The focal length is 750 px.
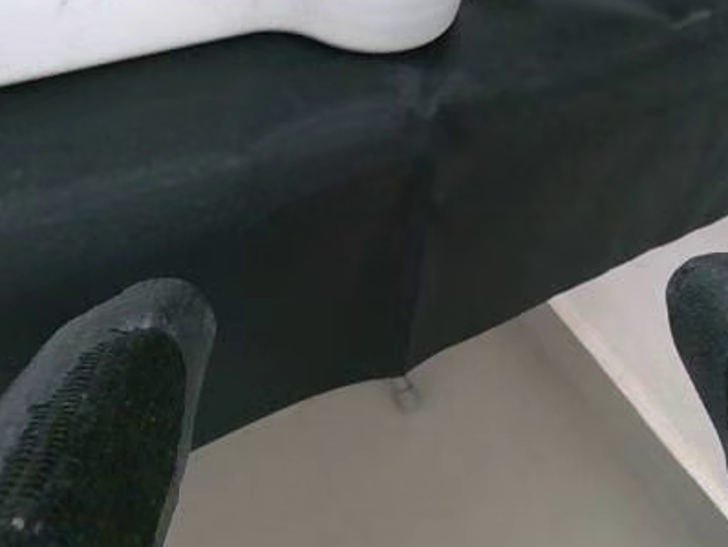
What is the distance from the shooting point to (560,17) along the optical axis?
25.6 centimetres

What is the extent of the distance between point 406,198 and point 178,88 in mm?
75

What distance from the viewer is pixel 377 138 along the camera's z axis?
21.8 centimetres

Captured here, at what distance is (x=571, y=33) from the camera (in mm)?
253

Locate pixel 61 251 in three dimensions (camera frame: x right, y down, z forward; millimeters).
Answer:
(-76, -6, 189)

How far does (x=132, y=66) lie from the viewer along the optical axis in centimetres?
21.7

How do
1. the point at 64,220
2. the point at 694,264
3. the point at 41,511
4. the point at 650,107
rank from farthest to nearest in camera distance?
the point at 650,107
the point at 64,220
the point at 694,264
the point at 41,511

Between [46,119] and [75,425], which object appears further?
[46,119]

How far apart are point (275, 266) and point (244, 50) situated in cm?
6.8

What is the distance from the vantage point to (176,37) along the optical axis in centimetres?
20.8

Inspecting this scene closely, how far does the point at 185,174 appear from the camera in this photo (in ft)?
0.656

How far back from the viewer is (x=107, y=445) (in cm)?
7.1

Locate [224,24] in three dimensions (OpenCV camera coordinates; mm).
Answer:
(-40, -72, 212)

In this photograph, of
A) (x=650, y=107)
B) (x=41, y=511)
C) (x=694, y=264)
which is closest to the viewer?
(x=41, y=511)

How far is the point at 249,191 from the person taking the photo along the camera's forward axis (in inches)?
8.22

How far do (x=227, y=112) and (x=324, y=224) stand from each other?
43mm

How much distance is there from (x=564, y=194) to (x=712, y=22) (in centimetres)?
9.0

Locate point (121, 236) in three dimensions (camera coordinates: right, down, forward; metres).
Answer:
(-0.063, -0.010, 0.195)

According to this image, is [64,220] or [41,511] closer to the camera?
[41,511]

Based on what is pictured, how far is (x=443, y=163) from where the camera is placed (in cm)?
22.8

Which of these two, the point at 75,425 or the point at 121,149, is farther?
the point at 121,149

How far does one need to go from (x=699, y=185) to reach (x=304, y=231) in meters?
0.182
